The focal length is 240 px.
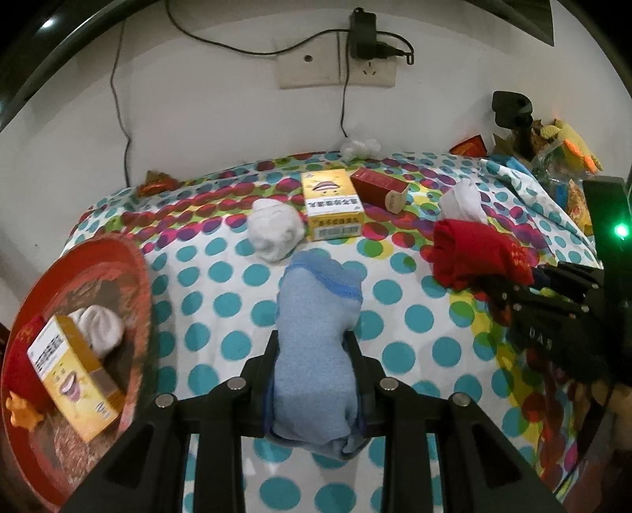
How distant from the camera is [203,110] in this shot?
0.267 metres

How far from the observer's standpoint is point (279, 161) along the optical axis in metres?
0.339

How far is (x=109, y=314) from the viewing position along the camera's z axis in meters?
0.159

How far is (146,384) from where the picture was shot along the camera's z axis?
12.4 centimetres

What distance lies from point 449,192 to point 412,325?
0.145 m

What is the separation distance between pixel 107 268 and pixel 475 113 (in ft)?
2.066

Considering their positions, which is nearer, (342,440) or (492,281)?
(342,440)

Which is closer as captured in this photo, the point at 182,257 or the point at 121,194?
the point at 182,257

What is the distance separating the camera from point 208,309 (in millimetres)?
186

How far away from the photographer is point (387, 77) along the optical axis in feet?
0.838

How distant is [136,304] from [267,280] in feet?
0.448

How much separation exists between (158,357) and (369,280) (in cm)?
18.3

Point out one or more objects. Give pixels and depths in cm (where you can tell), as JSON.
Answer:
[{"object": "red sock", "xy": [20, 363]}, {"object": "rolled light blue sock", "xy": [316, 336], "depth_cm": 9.7}, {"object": "yellow box", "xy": [71, 375]}, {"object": "white sock", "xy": [99, 328]}, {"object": "red round tray", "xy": [130, 268]}]

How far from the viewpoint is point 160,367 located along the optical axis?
0.153 metres

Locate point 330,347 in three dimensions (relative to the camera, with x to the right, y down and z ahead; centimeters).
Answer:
(0.7, 3.0, 9.3)

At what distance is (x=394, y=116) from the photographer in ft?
1.016

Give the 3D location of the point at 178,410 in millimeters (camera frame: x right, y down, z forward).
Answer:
(-46, 48, 65)

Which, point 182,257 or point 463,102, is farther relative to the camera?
point 463,102
